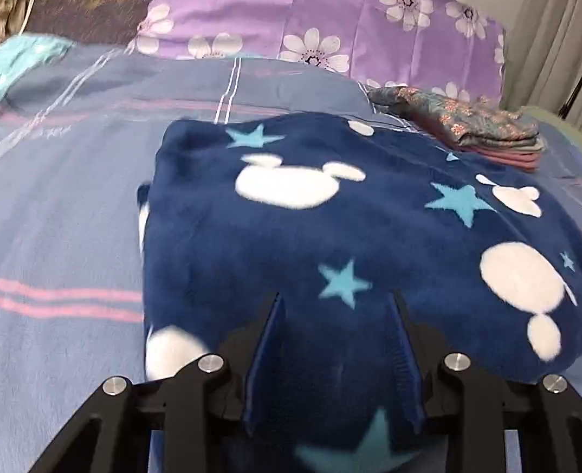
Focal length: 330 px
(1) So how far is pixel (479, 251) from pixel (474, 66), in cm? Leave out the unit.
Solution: 133.3
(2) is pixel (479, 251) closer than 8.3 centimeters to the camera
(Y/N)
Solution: N.
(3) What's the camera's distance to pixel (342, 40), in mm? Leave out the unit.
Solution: 1002
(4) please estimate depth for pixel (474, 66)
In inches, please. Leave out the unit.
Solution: 43.7
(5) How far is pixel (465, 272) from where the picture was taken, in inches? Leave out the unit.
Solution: 6.8
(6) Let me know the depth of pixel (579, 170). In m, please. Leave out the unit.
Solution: 0.710
